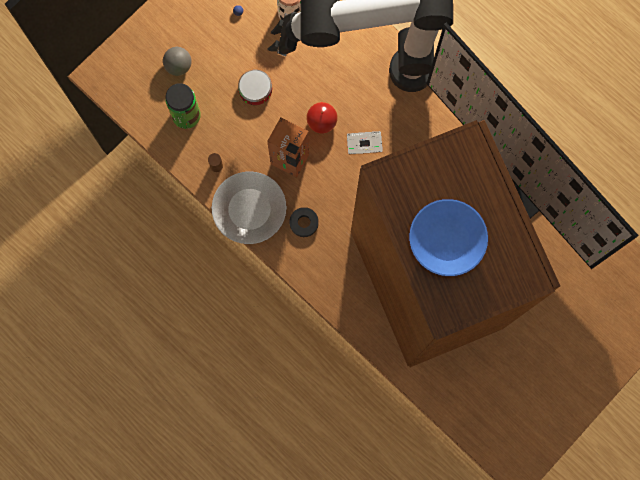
the monitor at (528, 153) distance from viewpoint: 2.41 metres.
pixel (310, 123) distance from viewpoint: 2.71 metres.
the card at (364, 142) distance from viewpoint: 2.75 metres.
